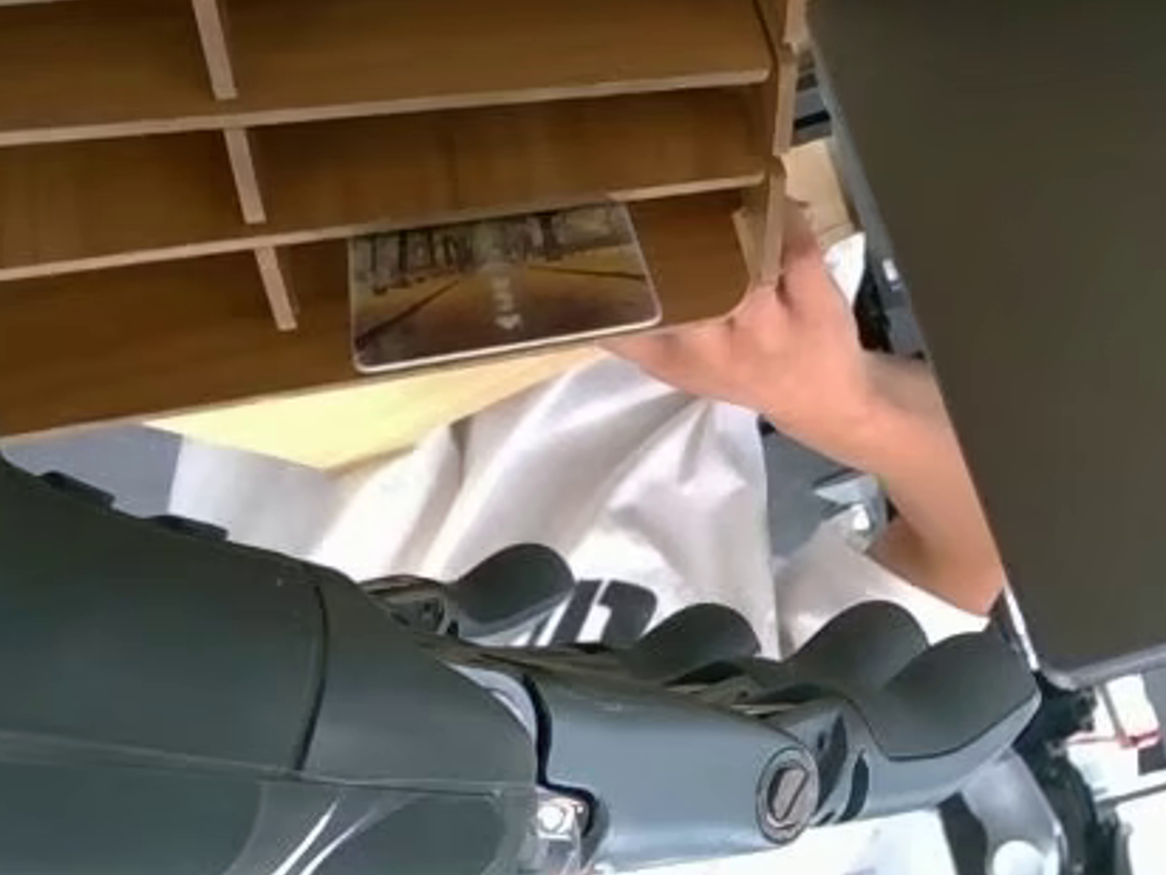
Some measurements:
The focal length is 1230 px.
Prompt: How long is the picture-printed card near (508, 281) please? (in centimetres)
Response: Approx. 5.6 centimetres

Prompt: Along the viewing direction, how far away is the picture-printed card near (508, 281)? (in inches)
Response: Approx. 8.9 inches

